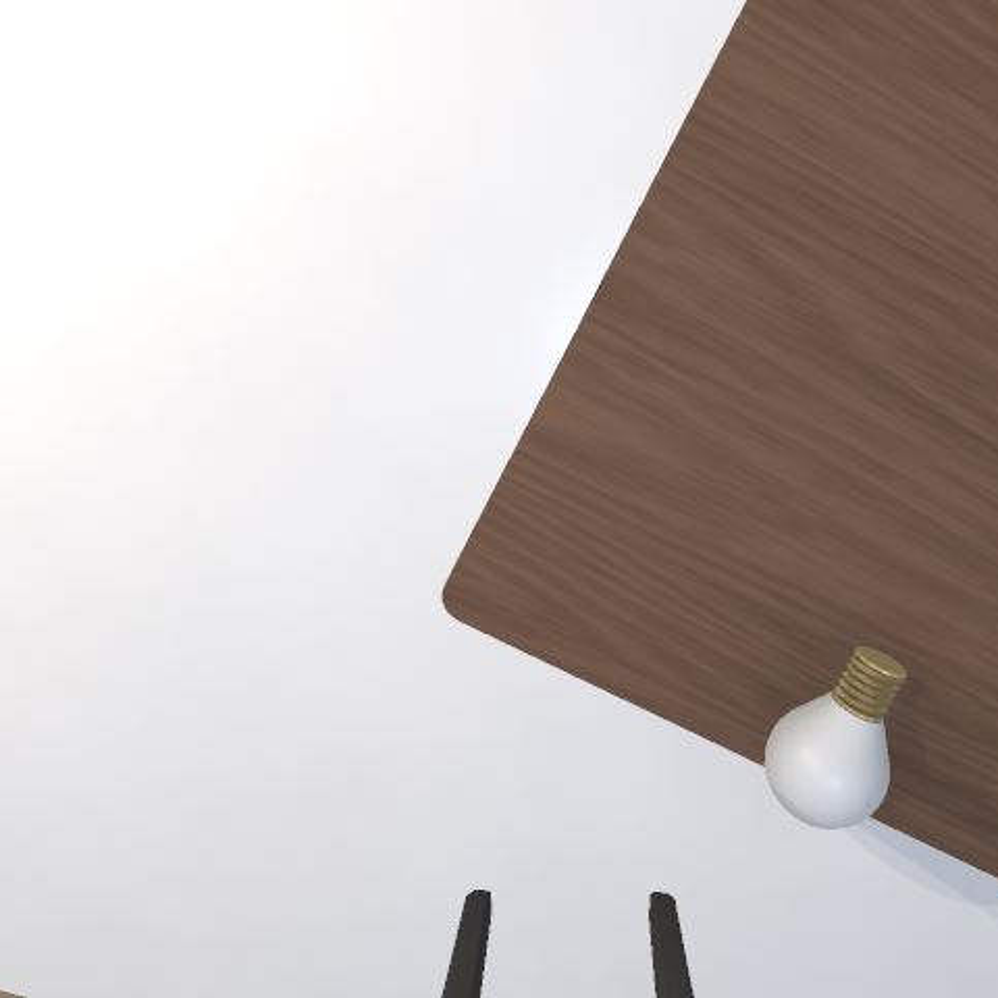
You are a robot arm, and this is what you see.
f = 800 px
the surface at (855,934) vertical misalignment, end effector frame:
129mm down
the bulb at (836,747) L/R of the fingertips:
Right
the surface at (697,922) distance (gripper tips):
173mm
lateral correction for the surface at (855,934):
Right
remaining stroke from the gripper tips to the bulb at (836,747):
85mm
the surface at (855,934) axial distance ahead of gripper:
113mm
